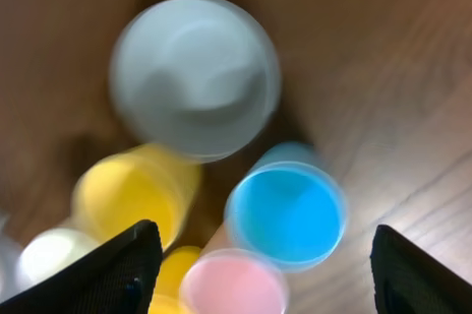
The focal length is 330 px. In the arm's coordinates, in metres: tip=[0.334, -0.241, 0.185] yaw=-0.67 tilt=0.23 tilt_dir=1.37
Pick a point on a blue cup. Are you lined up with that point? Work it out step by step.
Blue cup: at (286, 207)
Where the gripper would land: (287, 120)
Error right in the picture ≈ 0.003 m
Error up in the picture ≈ -0.052 m
Picture right, in the arm's axes = (cos(yaw), sin(yaw)) = (cos(-0.67), sin(-0.67)) = (0.784, -0.621)
Picture up, in the arm's axes = (-sin(yaw), cos(yaw)) = (0.621, 0.784)
Move = error right × picture right + error up × picture up = 0.003 × (0.784, -0.621) + (-0.052) × (0.621, 0.784) = (-0.030, -0.043) m
Goal = tip + move = (0.334, -0.241) + (-0.030, -0.043) = (0.304, -0.284) m
Distance to move = √((-0.030)² + (-0.043)²) = 0.052 m
Lined up (within 0.02 m)? 0.052 ≥ 0.02, so no
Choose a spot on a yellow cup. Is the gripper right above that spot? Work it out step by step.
Yellow cup: at (138, 186)
Where the gripper would land: (287, 120)
Error right in the picture ≈ -0.099 m
Error up in the picture ≈ -0.034 m
Picture right, in the arm's axes = (cos(yaw), sin(yaw)) = (cos(-0.67), sin(-0.67)) = (0.784, -0.621)
Picture up, in the arm's axes = (-sin(yaw), cos(yaw)) = (0.621, 0.784)
Move = error right × picture right + error up × picture up = -0.099 × (0.784, -0.621) + (-0.034) × (0.621, 0.784) = (-0.099, 0.035) m
Goal = tip + move = (0.334, -0.241) + (-0.099, 0.035) = (0.235, -0.206) m
Distance to move = √((-0.099)² + 0.035²) = 0.105 m
Lined up (within 0.02 m)? 0.105 ≥ 0.02, so no
